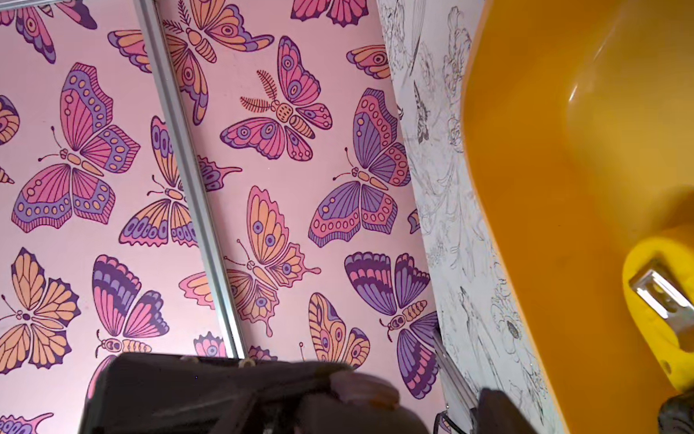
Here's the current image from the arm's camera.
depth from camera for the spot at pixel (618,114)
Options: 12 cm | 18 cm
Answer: 18 cm
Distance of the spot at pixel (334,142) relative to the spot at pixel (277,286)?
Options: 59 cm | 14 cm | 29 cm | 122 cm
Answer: 29 cm
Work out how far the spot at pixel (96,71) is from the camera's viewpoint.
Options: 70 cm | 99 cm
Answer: 70 cm
